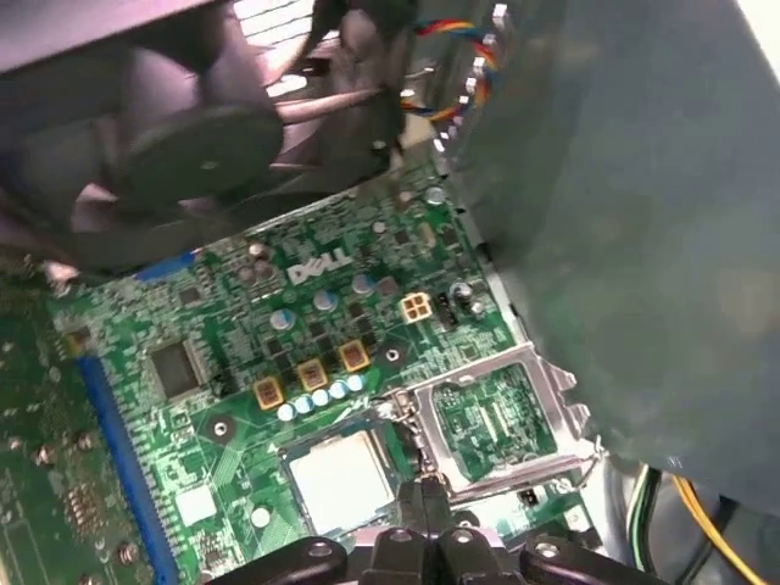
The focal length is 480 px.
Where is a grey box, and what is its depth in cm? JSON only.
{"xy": [634, 244], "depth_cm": 11.5}
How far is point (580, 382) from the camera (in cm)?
17.7
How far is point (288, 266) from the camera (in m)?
0.202
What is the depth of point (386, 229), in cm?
20.7
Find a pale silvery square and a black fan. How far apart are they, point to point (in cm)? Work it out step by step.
Pale silvery square: at (339, 479), depth ~ 18.9 cm
Black fan: at (184, 146), depth ~ 9.6 cm
Difference across the image ~ 10.4 cm
Depth difference = 18.9 - 9.6 = 9.3 cm
Straight-line distance = sqrt(difference across the image**2 + depth difference**2) = sqrt(10.4**2 + 9.3**2) = 14.0 cm
